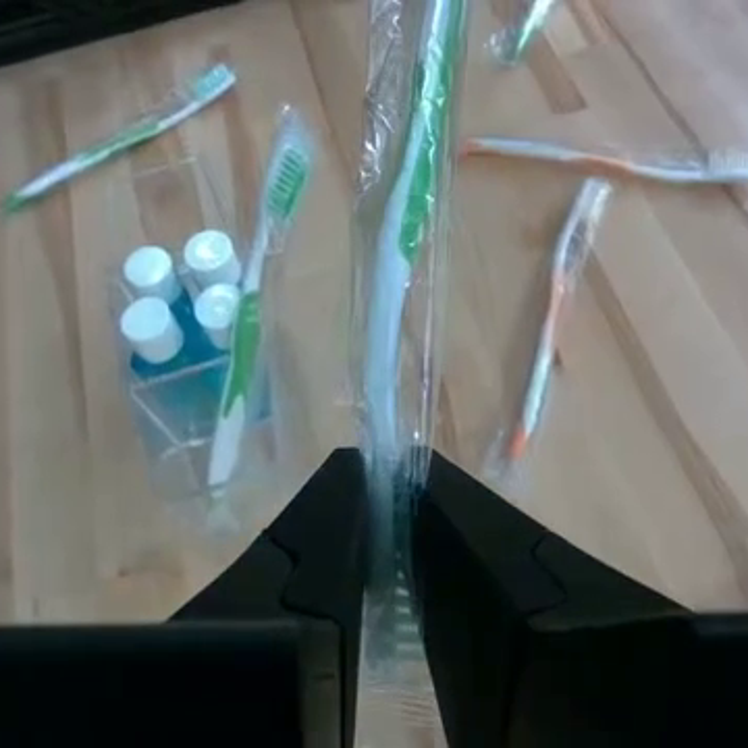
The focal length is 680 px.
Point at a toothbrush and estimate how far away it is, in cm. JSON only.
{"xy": [212, 84], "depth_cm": 48.7}
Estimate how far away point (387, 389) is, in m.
0.102
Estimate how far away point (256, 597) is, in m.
0.063
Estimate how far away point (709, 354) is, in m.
0.355
